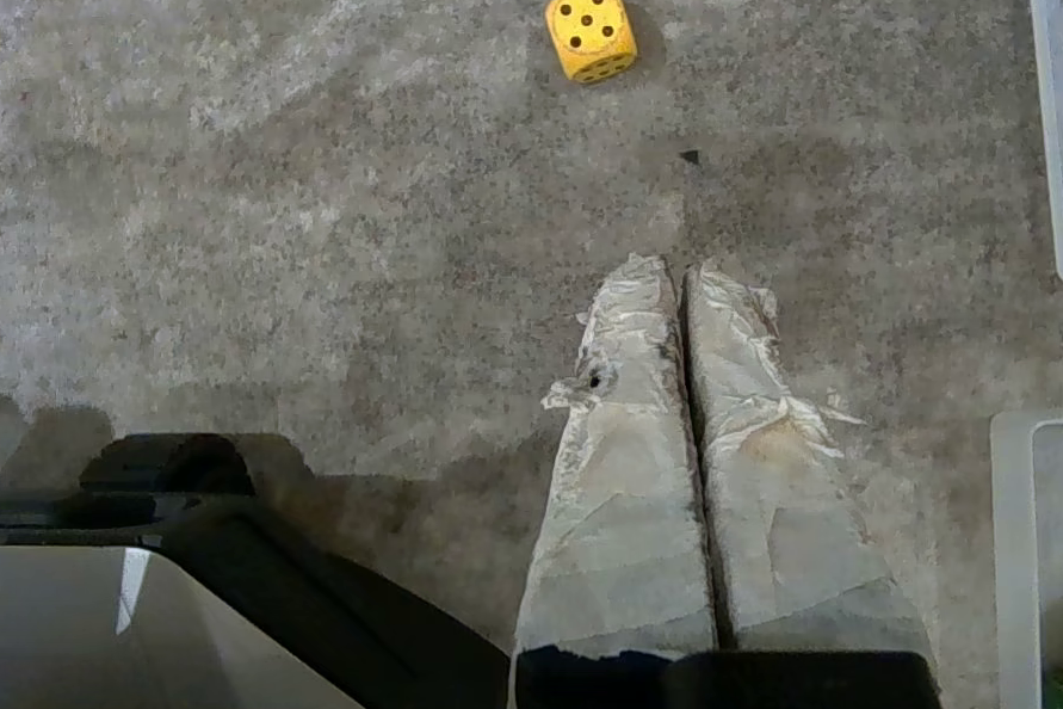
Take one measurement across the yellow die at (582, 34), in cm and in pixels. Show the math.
Physical size ≈ 5.2 cm
Endpoints: (553, 44), (629, 19)
Size in pixels = √((629 - 553)² + (44 - 19)²) = 80 px
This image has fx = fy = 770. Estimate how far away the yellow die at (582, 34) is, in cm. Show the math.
Depth = focal length · physical size / size in pixels = 770 · 5.2 / 80 = 50.0 cm
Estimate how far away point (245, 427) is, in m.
0.583
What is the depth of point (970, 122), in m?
0.534
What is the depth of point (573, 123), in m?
0.551
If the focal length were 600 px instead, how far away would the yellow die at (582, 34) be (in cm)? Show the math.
Depth = focal length · physical size / size in pixels = 600 · 5.2 / 80 = 39.0 cm
